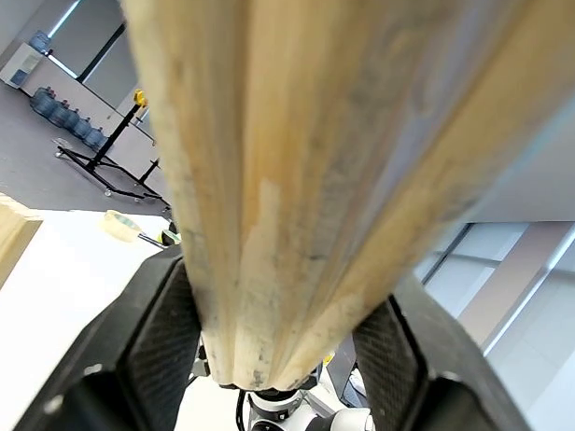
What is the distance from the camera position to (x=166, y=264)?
6.8cm

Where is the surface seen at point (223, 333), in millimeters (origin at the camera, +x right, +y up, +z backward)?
(-18, -33, -78)

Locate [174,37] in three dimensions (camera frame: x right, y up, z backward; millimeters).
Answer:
(-17, 26, -43)

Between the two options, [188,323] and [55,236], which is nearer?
[188,323]

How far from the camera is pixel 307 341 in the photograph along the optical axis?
0.08 meters

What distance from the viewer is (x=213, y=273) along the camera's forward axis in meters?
0.06

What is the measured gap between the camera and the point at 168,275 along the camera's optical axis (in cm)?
6.6

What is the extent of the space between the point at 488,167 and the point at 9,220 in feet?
0.88

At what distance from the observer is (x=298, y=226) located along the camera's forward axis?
1.82 inches

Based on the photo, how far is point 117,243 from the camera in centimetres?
83.4

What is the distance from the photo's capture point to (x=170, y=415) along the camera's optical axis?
0.06 meters

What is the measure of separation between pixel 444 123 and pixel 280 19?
29mm

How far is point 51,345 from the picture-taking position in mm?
391

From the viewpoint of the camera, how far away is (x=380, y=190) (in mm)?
52

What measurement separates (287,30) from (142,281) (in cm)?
5.6

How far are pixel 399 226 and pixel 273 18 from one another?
4.1 cm

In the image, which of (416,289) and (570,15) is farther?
(416,289)

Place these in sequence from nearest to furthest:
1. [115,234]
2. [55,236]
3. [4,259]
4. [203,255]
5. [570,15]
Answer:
[570,15] < [203,255] < [4,259] < [55,236] < [115,234]

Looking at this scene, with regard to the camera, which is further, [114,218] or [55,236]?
[114,218]

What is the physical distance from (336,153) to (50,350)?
52.2cm

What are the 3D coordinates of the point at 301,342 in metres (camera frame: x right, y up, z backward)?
(0.004, -0.035, -0.076)

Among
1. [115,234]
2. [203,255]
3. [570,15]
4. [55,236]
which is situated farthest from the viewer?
[115,234]
